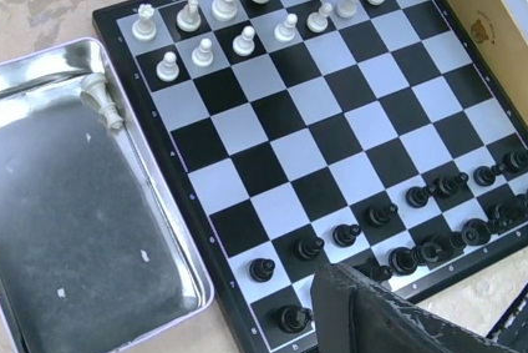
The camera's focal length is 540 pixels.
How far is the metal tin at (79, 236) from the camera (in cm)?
34.2
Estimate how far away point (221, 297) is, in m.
0.344
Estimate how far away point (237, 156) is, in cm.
37.3
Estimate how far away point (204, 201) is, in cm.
36.0
